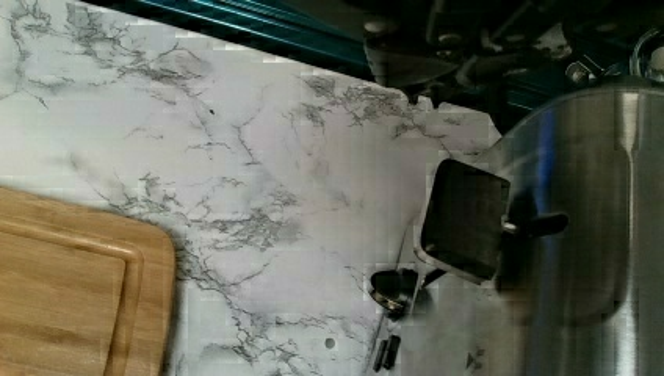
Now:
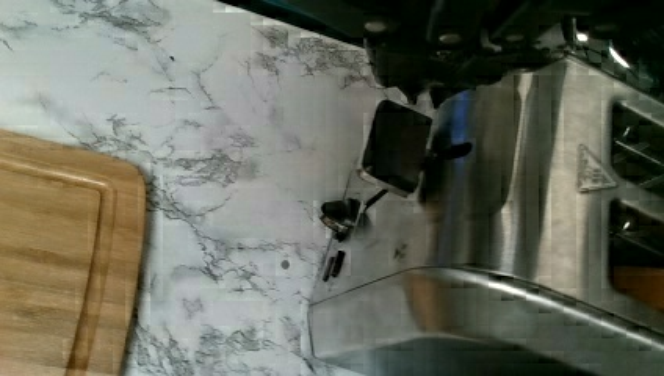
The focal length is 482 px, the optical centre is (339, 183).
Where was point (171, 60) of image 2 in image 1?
[210, 113]
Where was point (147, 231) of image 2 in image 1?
[177, 303]
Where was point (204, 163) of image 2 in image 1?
[241, 225]
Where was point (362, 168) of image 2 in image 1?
[420, 247]
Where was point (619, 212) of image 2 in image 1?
out of view
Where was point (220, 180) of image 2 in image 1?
[258, 244]
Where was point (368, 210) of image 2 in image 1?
[429, 286]
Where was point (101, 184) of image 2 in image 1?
[127, 251]
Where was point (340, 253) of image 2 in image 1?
[394, 338]
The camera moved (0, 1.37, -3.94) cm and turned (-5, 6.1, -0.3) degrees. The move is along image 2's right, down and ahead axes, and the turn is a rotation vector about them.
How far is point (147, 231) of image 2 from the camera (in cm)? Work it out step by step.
Same point in image 1: (177, 303)
Lens distortion: small
Corrected for the turn = (177, 303) rotated by (5, -6.1, 0.3) degrees = (121, 262)
Shift in y = 262 - 231 = 31 px
Pixels from centre = 262 - 183 = 79 px
Depth = (focal length * move down - pixels from centre * move ahead) / shift = (482 * 1.37 - 79 * (-3.94)) / 31 = (660.34 - (-311.26)) / 31 = 971.6 / 31 = 31.3 cm
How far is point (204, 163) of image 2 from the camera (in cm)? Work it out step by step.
Same point in image 1: (241, 225)
Lens distortion: small
Corrected for the turn = (241, 225) rotated by (5, -6.1, 0.3) degrees = (187, 183)
Shift in y = 183 - 163 = 20 px
Pixels from centre = 183 - 183 = 0 px
Depth = (focal length * move down - pixels from centre * move ahead) / shift = (482 * 1.37 - 0 * (-3.94)) / 20 = (660.34 - 0) / 20 = 660.34 / 20 = 33.0 cm
